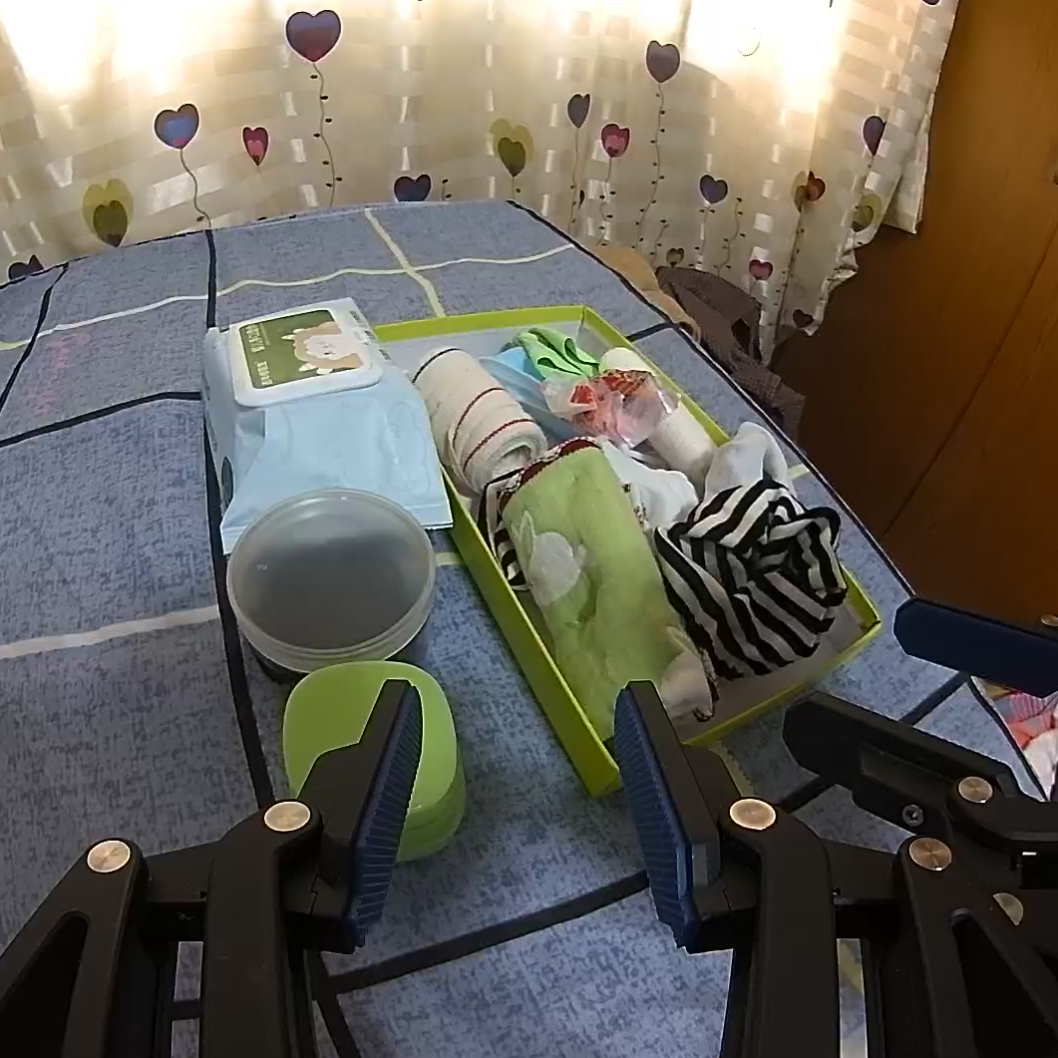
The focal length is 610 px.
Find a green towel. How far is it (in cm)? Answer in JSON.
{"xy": [585, 554], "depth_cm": 21.7}
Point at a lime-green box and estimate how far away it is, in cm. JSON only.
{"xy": [480, 334], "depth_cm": 37.7}
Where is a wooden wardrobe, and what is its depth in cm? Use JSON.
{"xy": [1028, 379], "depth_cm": 65.2}
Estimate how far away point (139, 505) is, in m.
0.270
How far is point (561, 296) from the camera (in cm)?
46.3
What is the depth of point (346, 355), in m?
0.254
